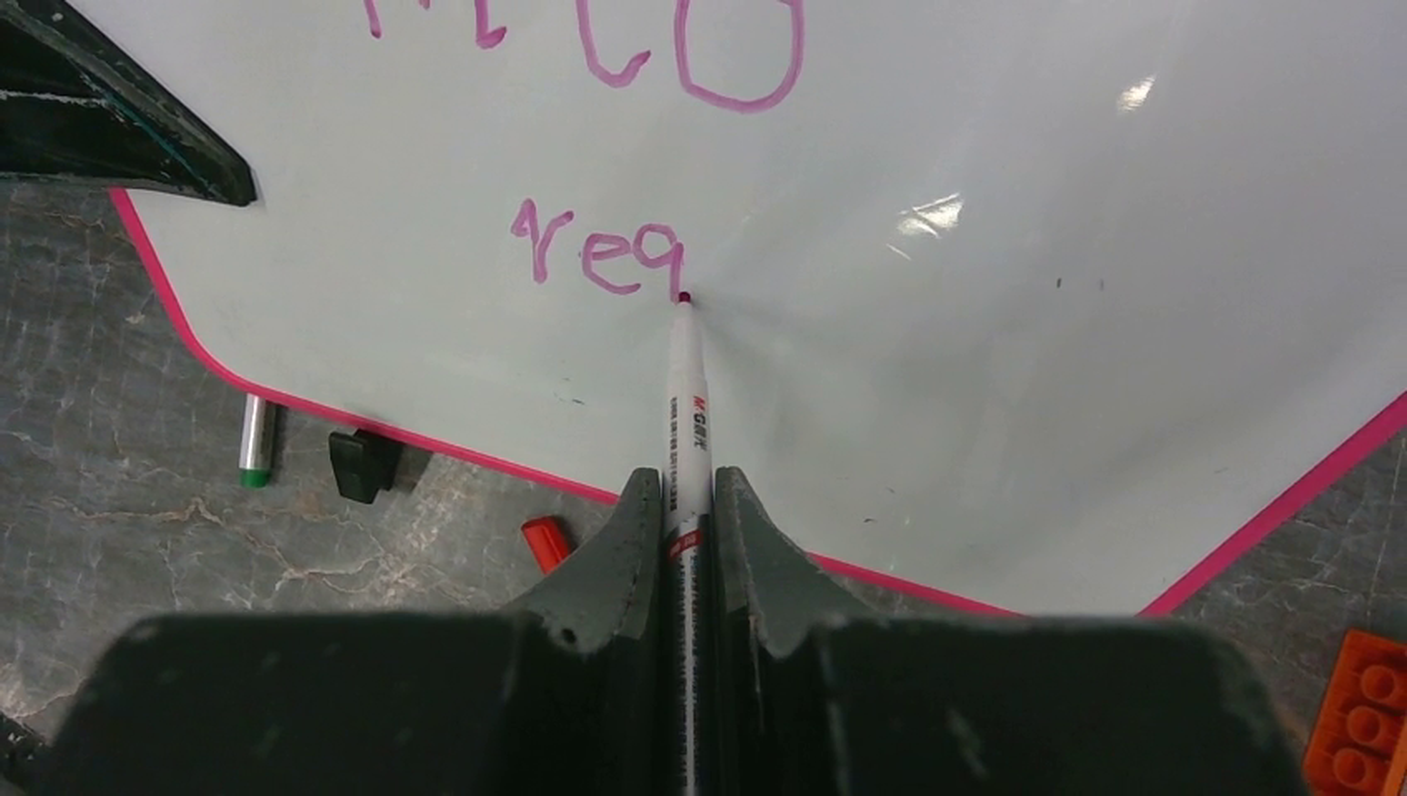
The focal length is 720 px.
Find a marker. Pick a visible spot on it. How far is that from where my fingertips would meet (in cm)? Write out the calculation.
Where the fingertips would meet: pixel (693, 483), depth ≈ 14.9 cm
Marker: pixel (256, 440), depth ≈ 27.9 cm
Forward = object depth - fingertip depth = 27.9 - 14.9 = 13.0 cm
Right of the fingertips ≈ -17.3 cm
Down from the fingertips ≈ -0.2 cm
Distance = sqrt(forward^2 + right^2 + down^2) = sqrt(13.0^2 + (-17.3)^2 + (-0.2)^2) = 21.6 cm
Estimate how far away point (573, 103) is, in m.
0.162
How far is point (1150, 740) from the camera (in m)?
0.031
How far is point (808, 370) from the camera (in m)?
0.197
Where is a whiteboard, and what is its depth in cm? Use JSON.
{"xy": [1017, 219], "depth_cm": 15.5}
